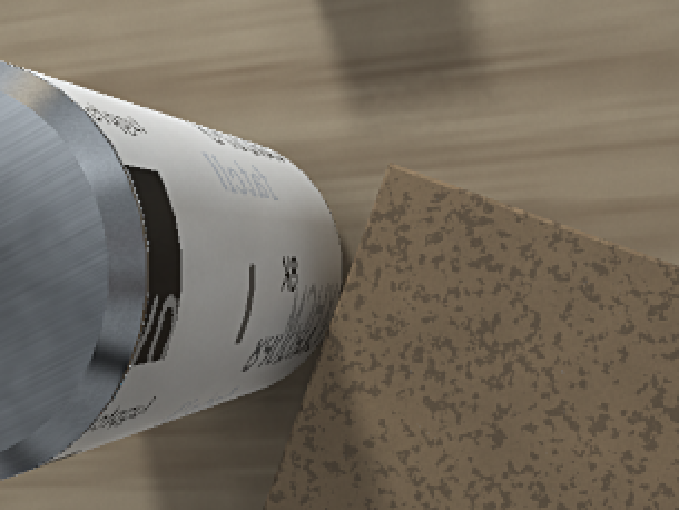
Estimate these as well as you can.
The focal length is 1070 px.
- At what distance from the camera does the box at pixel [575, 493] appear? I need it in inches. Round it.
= 9
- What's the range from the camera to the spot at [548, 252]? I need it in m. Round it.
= 0.22
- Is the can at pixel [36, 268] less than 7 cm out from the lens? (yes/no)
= No
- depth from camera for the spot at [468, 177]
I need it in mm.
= 262
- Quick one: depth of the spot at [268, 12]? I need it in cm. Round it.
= 28
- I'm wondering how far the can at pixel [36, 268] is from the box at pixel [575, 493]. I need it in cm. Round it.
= 12
